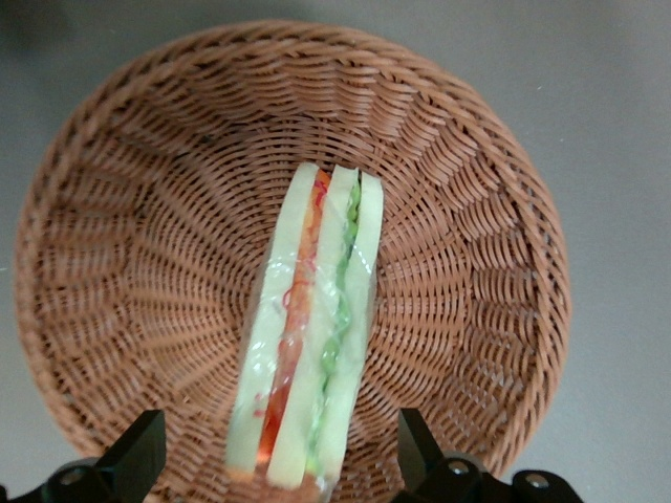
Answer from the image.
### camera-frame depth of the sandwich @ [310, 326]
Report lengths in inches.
~6.8 inches

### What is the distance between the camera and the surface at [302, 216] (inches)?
~7.9 inches

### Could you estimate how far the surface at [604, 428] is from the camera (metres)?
~0.275 metres

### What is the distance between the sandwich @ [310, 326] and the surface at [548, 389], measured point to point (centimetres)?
~13.3 centimetres

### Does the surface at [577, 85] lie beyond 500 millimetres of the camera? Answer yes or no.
No

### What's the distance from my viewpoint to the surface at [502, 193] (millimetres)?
~202 millimetres

